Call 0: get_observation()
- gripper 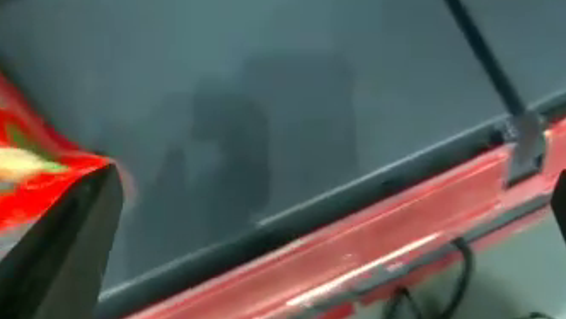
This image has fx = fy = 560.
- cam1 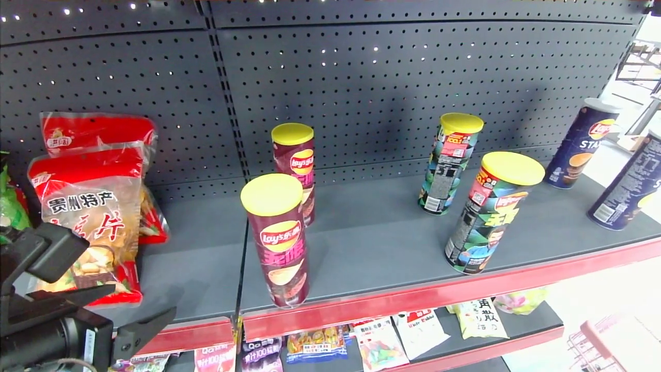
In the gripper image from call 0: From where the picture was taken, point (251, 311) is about 23.4 cm away.
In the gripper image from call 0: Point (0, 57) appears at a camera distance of 24.1 cm.
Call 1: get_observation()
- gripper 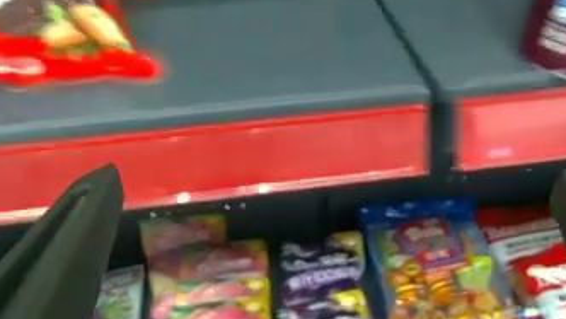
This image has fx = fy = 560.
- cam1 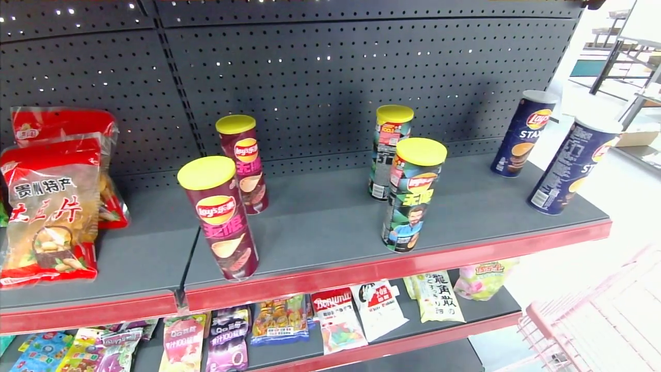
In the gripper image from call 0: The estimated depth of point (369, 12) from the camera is 24.2 cm.
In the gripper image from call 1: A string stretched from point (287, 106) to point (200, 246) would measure 46.8 cm.
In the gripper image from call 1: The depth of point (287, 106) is 31.1 cm.
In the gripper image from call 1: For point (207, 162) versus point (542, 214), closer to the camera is point (207, 162).
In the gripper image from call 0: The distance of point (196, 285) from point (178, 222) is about 2.5 cm.
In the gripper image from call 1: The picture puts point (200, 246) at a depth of 74.2 cm.
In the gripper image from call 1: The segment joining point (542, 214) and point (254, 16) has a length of 56.9 cm.
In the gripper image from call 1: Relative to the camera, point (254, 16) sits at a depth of 39.9 cm.
